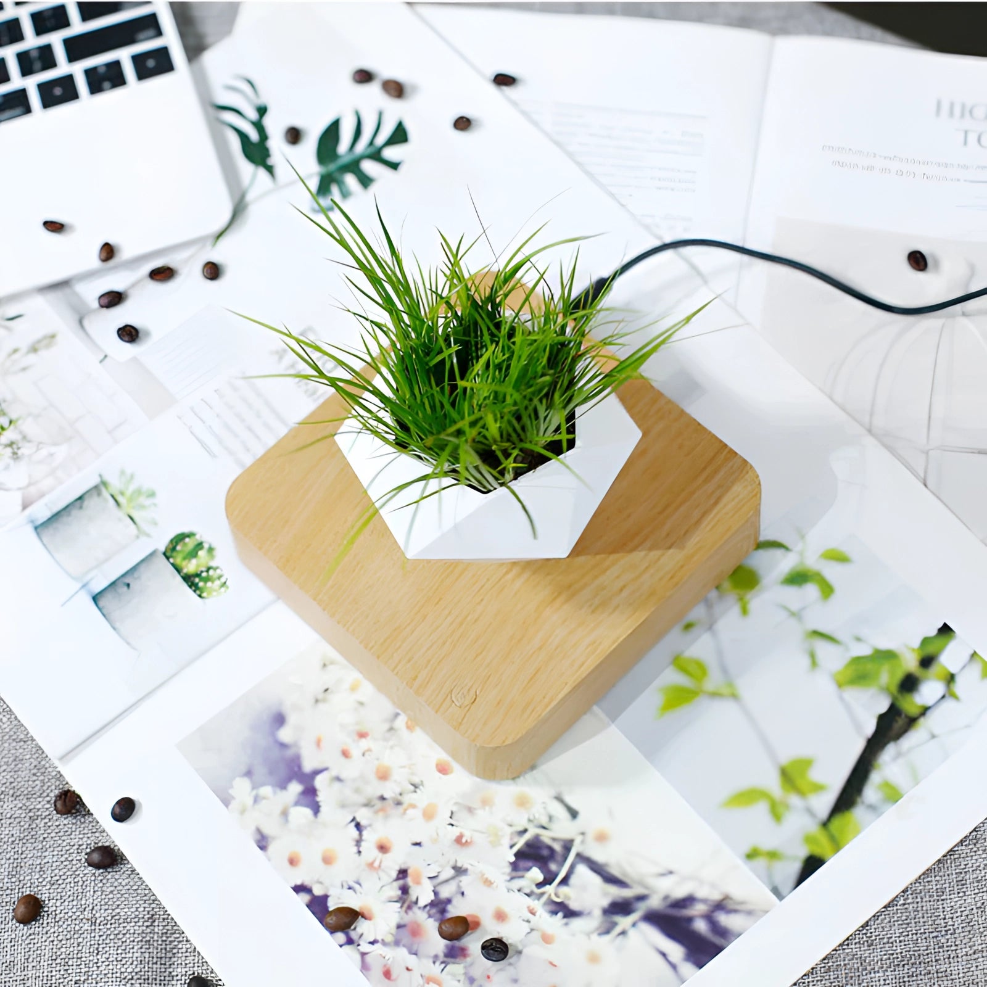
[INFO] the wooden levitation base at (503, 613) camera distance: 20.0 in.
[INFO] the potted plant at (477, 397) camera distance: 17.2 in.
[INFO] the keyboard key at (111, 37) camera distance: 23.9 in.
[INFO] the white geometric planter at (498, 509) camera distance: 18.1 in.
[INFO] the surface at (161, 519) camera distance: 22.2 in.
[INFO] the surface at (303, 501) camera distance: 20.6 in.
